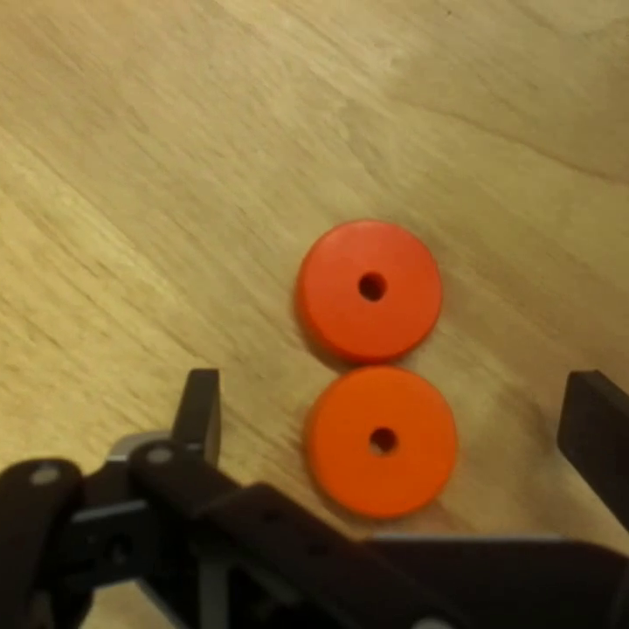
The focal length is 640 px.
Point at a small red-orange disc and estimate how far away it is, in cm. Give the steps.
Location: (381, 431)
Opposite edges: (381, 366), (381, 517)
Apparent span = 517 − 366 = 151 px
Real span ≈ 3.6 cm
Depth = focal length × real span / apparent span = 640 × 3.6 / 151 = 15.3 cm
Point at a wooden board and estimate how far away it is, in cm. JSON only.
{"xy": [35, 182], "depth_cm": 16.9}
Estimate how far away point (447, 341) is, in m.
0.170
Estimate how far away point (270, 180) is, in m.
0.173
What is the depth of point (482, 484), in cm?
16.6
